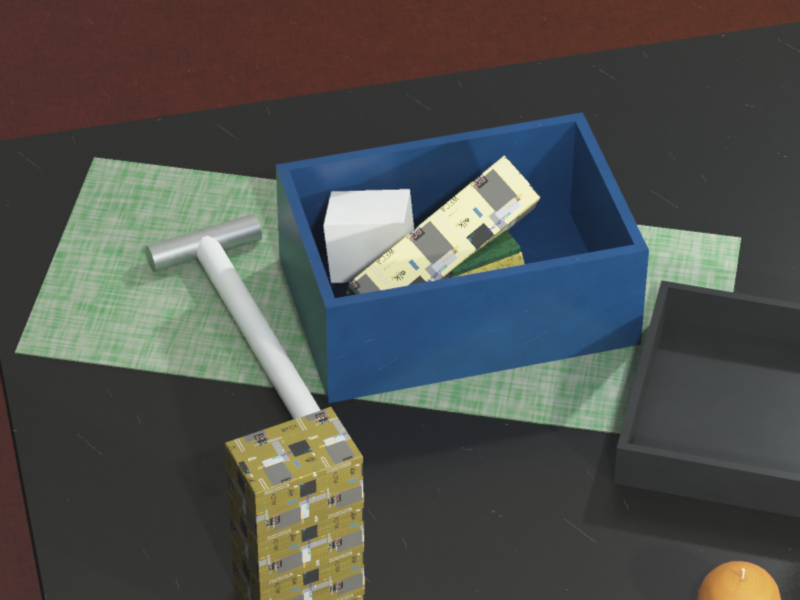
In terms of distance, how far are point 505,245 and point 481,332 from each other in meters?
0.086

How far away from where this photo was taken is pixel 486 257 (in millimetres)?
2538

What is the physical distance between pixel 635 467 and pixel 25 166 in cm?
72.6

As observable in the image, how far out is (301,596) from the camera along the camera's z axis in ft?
7.617

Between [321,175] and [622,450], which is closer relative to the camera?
[622,450]

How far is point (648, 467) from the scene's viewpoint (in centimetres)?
244.1

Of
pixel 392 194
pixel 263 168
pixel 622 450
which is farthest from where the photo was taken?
pixel 263 168

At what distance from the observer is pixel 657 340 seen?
8.421ft

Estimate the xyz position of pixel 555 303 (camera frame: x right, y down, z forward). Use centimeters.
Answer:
(14.1, 0.3, 252.5)

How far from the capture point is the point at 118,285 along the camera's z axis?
265.0cm

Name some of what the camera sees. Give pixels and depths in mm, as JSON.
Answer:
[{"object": "box", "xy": [453, 231], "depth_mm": 2541}]

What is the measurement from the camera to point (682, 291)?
101.65 inches

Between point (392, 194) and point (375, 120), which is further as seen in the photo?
point (375, 120)

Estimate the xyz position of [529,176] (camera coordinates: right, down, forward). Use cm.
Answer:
(12.5, -11.9, 267.4)

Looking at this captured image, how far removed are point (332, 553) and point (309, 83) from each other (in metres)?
1.829

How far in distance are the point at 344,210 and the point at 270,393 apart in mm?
185

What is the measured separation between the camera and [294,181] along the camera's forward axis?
2600 mm

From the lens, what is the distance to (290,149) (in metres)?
2.797
